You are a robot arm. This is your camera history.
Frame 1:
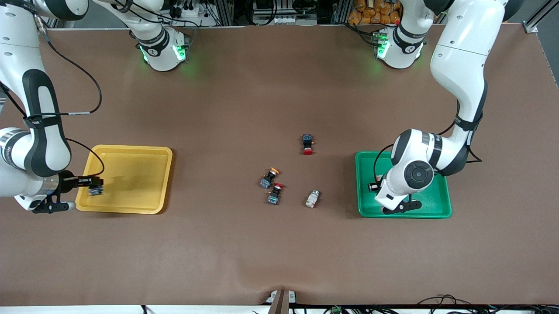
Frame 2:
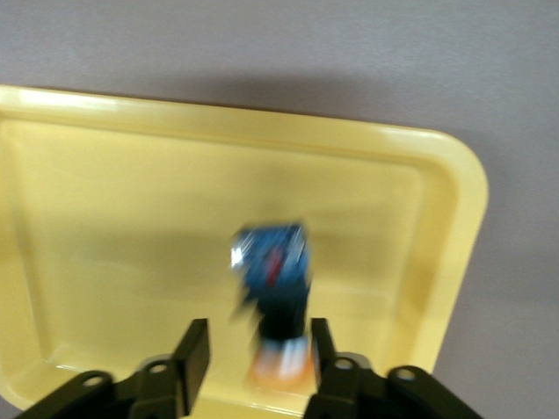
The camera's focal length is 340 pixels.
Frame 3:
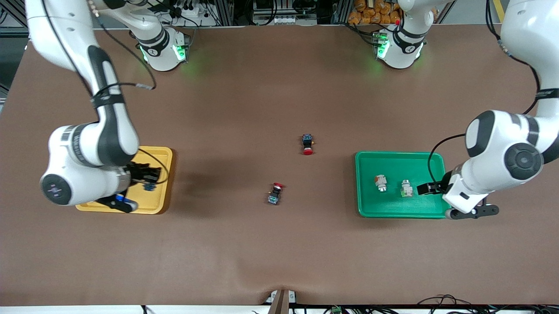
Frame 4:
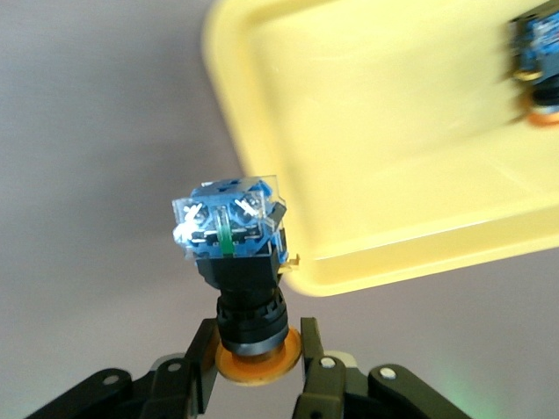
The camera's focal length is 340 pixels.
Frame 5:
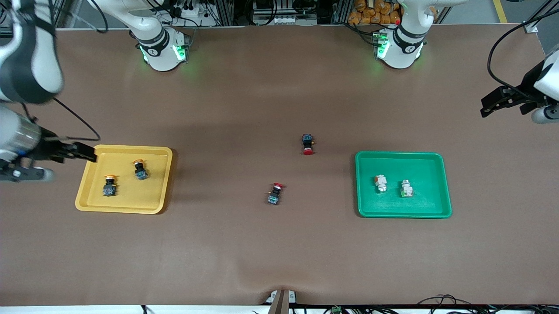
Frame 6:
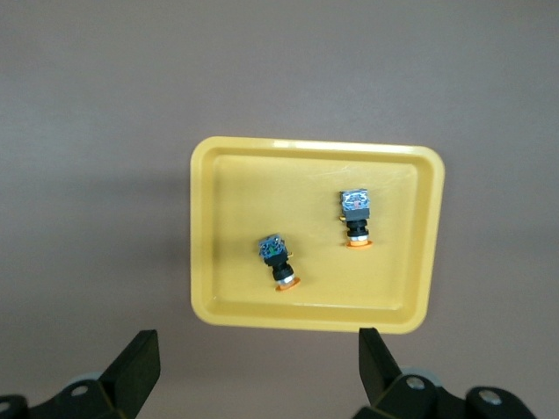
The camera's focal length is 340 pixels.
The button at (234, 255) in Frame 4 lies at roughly 4.6 inches from the camera.
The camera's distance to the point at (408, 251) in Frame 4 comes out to 12.8 inches.
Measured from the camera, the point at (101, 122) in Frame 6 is 18.4 inches away.
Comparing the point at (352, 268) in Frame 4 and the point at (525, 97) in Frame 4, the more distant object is the point at (352, 268) in Frame 4.
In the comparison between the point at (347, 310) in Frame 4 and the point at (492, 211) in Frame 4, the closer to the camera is the point at (492, 211) in Frame 4.
